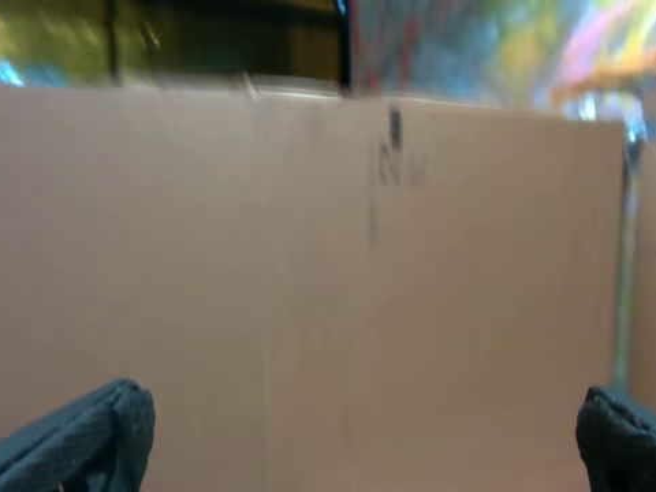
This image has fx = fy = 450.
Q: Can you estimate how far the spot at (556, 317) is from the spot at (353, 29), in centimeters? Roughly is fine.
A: 184 cm
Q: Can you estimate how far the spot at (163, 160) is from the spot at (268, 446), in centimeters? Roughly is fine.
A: 47 cm
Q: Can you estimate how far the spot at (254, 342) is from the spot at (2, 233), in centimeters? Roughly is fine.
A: 35 cm
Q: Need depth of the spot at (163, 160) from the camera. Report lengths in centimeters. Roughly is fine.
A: 61 cm
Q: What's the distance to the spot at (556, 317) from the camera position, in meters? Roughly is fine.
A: 0.90 m
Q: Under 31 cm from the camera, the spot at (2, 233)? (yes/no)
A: no
